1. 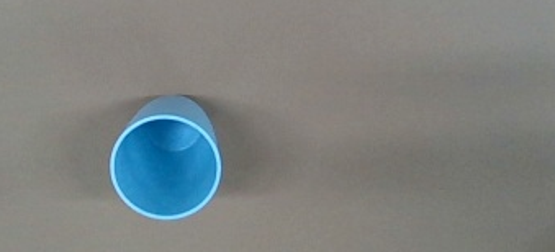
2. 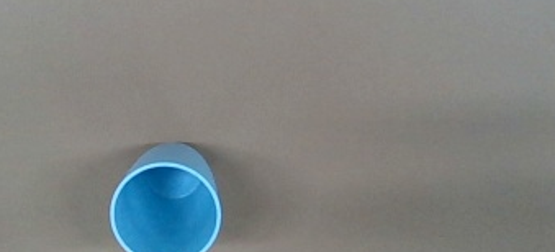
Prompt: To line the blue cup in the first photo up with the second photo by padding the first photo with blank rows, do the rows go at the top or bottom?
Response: Top.

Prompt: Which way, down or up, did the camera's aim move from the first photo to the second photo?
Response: Up.

